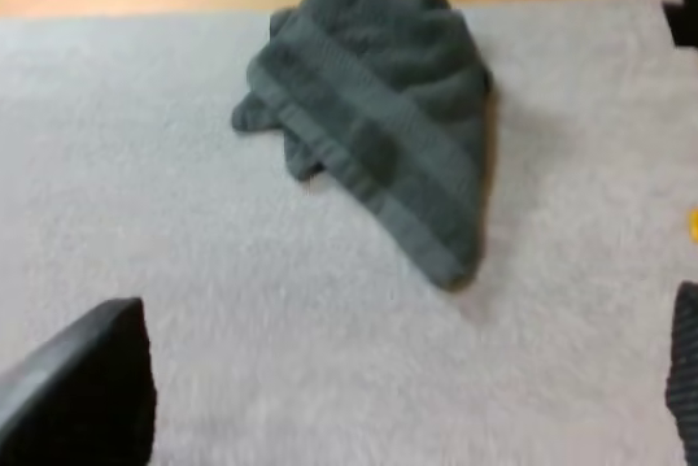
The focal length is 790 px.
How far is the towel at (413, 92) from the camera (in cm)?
63.3
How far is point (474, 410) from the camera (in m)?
0.441
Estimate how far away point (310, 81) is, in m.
0.616
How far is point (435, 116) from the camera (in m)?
0.584
